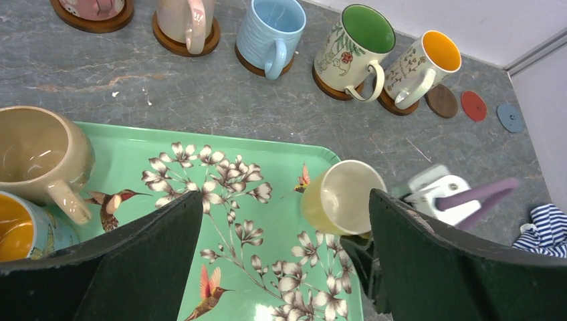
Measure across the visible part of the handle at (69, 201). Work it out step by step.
Actual size ~ 5.0 cm
Endpoints: (51, 183), (88, 220)
Apparent size = sqrt((88 - 51)**2 + (220 - 183)**2) = 52 px
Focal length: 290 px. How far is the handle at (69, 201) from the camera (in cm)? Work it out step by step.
Distance from the camera = focal length * actual size / apparent size = 290 * 5.0 / 52 = 27.9 cm
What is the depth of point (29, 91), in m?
0.377
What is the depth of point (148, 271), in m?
0.091
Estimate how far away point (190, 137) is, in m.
0.416
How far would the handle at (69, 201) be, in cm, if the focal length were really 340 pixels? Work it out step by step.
Distance from the camera = focal length * actual size / apparent size = 340 * 5.0 / 52 = 32.7 cm
